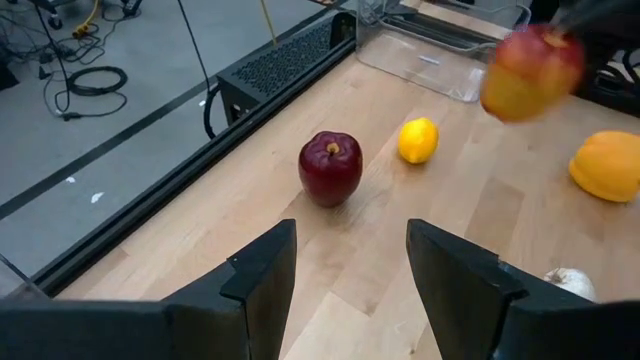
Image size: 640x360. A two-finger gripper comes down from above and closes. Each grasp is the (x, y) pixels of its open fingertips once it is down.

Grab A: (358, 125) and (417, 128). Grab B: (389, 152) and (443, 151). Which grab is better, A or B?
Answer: B

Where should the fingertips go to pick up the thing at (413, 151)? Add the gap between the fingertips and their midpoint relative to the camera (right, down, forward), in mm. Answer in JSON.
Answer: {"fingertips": [[390, 138], [441, 156]], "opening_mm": 71, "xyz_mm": [125, -48, 434]}

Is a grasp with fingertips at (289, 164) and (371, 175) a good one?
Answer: Yes

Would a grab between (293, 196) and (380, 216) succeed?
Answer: No

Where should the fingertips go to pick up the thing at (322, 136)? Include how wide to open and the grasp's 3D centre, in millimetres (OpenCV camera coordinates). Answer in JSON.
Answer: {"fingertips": [[289, 164], [371, 174]], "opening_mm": 90, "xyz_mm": [9, -15, 356]}

